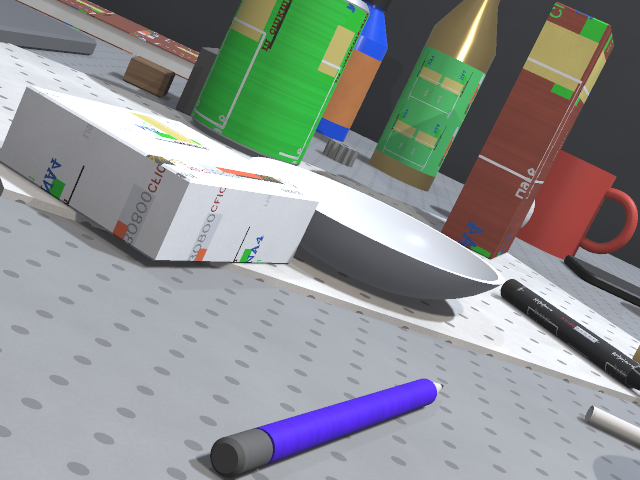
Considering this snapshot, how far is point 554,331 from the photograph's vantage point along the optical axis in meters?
0.49

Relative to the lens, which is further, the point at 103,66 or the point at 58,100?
the point at 103,66

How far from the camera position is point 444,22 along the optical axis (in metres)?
0.90

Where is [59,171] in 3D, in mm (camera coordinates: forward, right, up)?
(318, -81, 21)

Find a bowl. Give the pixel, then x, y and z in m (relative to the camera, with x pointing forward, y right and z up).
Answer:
(390, 230), at (0.480, 0.033, 0.004)

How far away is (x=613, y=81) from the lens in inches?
46.97

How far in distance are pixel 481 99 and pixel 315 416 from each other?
3.360ft

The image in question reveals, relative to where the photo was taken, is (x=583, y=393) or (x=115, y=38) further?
(x=115, y=38)

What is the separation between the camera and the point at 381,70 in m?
1.21

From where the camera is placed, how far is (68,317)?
0.24 meters

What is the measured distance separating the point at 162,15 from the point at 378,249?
91.9cm

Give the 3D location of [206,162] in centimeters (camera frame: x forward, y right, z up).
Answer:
(33.8, -3.8, 2.6)

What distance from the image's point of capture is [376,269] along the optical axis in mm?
385

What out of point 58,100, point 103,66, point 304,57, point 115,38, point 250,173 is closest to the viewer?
point 58,100

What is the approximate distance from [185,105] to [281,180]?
1.036 feet

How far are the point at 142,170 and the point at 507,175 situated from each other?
0.38 meters

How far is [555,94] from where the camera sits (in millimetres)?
635

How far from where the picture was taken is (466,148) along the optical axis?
122.0cm
